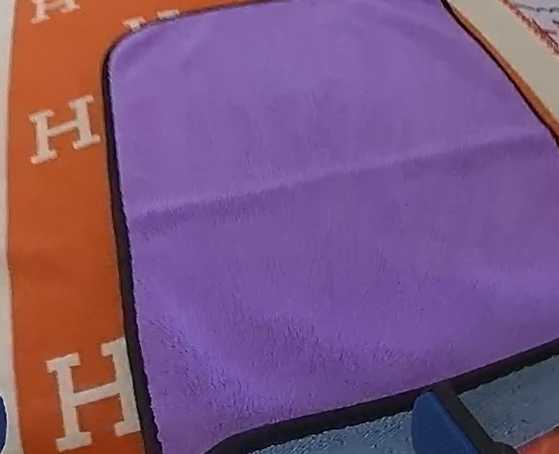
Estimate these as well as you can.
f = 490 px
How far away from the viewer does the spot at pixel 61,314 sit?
22.0 cm, roughly.
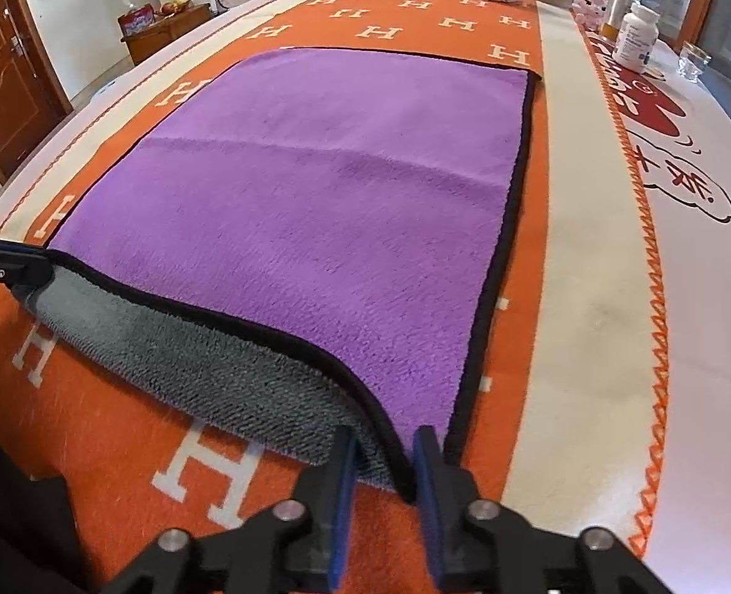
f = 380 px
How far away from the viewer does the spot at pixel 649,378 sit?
13.9 cm, roughly.
